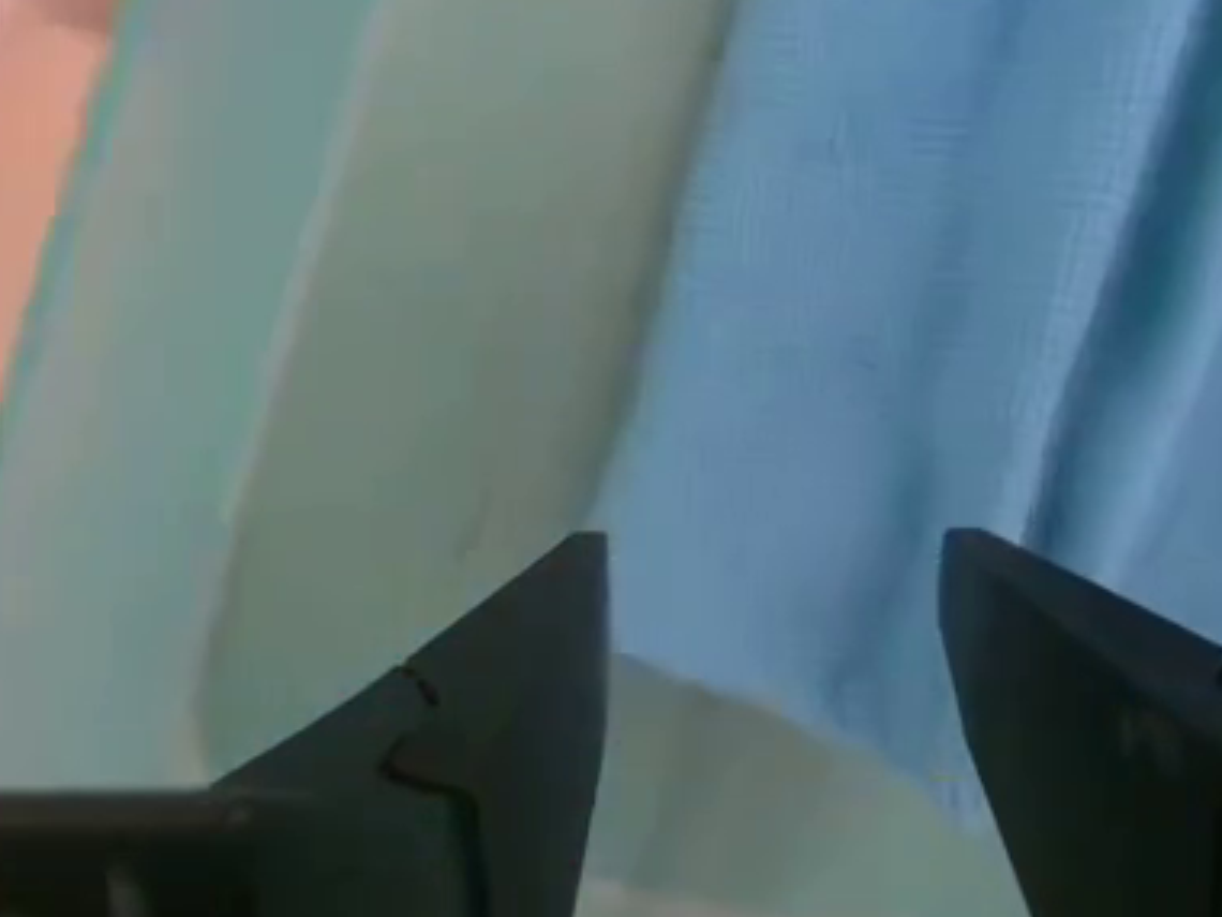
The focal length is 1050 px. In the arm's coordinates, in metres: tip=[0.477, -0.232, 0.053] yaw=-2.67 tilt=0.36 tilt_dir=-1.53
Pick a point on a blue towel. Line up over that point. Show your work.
Blue towel: pixel (1091, 178)
Going straight down, the gripper lands at: (720, 519)
Offset right in the picture ≈ 0.041 m
Offset up in the picture ≈ 0.043 m
Picture right, in the arm's axes = (cos(yaw), sin(yaw)) = (cos(-2.67), sin(-2.67)) = (-0.891, -0.454)
Picture up, in the arm's axes = (-sin(yaw), cos(yaw)) = (0.454, -0.891)
Move = offset right * picture right + offset up * picture up = 0.041 * (-0.891, -0.454) + 0.043 * (0.454, -0.891) = (-0.017, -0.057) m
Goal = tip + move = (0.477, -0.232) + (-0.017, -0.057) = (0.460, -0.289) m
Length of the move = sqrt((-0.017)^2 + (-0.057)^2) = 0.059 m
Lined up before moving (within 0.02 m)? 0.059 >= 0.02, so no
